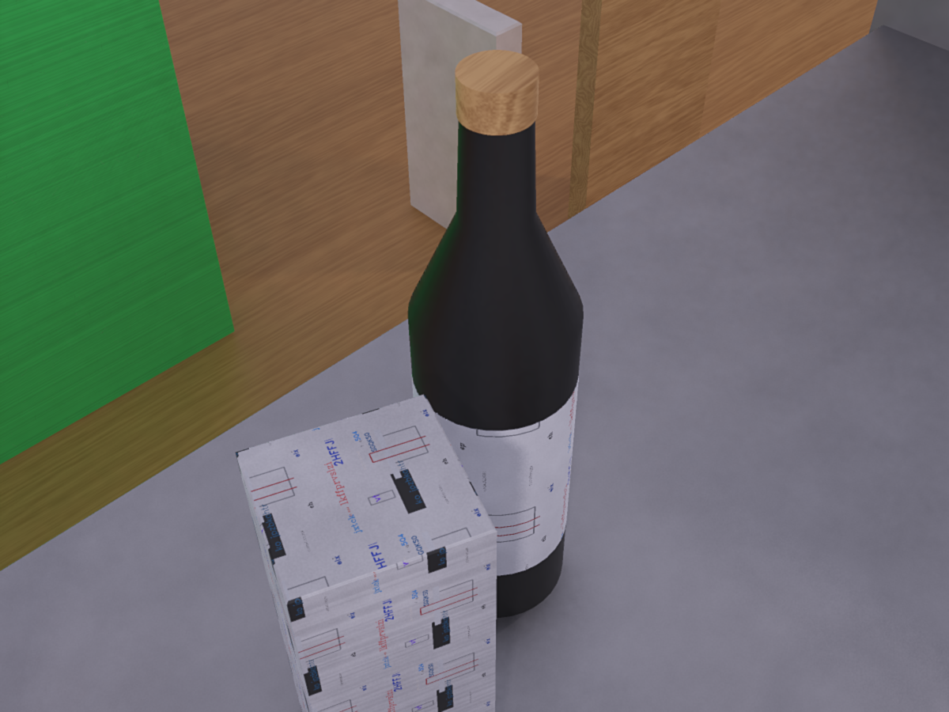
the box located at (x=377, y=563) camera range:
359 mm
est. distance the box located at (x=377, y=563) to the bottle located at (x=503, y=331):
116 mm
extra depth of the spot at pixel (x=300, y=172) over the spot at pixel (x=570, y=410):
1833 mm
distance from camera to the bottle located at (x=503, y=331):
431 mm
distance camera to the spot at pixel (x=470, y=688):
438 mm
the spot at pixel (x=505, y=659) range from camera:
551 mm
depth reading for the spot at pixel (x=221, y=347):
1937 mm
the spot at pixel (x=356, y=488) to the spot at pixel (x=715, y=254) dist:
469 mm
